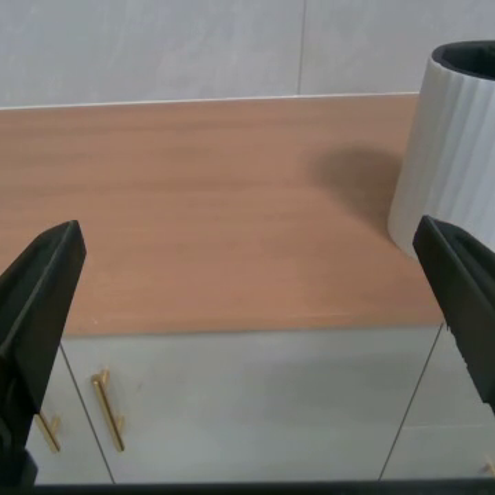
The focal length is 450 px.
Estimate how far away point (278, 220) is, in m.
0.558
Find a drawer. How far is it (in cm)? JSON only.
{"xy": [270, 406], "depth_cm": 53.7}
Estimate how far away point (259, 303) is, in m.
0.441
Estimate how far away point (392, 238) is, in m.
0.519
